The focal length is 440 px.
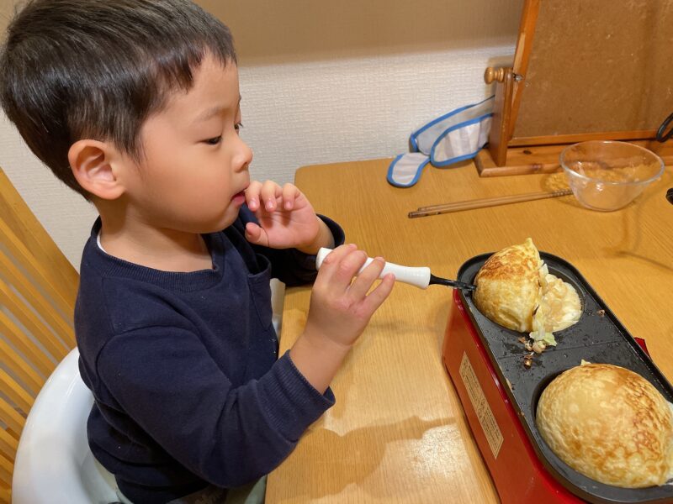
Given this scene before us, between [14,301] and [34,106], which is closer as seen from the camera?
[34,106]

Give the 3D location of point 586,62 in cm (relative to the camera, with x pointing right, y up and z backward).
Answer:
(52, 39, -92)

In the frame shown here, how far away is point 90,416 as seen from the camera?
68cm

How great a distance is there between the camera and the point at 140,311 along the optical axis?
526 mm

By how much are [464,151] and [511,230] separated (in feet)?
0.92

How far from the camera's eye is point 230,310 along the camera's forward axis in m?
0.65

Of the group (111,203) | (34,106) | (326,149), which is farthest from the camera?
(326,149)

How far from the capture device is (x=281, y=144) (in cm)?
115

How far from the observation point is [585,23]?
88 cm

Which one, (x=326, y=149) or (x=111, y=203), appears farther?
(x=326, y=149)

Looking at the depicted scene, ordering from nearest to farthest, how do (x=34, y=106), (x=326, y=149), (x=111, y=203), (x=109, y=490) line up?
1. (x=34, y=106)
2. (x=111, y=203)
3. (x=109, y=490)
4. (x=326, y=149)

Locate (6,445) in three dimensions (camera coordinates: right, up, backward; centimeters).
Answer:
(-55, -32, -73)

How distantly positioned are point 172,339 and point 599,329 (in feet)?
1.64

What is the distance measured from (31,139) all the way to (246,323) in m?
0.37

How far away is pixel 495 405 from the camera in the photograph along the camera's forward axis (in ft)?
1.56

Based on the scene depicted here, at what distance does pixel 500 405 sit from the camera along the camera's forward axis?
0.46 metres

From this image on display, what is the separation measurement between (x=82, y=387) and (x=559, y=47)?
43.0 inches

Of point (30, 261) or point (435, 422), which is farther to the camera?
point (30, 261)

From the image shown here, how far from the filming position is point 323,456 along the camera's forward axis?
539mm

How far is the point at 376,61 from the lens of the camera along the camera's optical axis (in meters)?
1.03

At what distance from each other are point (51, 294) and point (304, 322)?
1.60 feet

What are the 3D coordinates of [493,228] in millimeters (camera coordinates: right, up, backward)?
(307, 45, -862)

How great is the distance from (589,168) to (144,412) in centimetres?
99
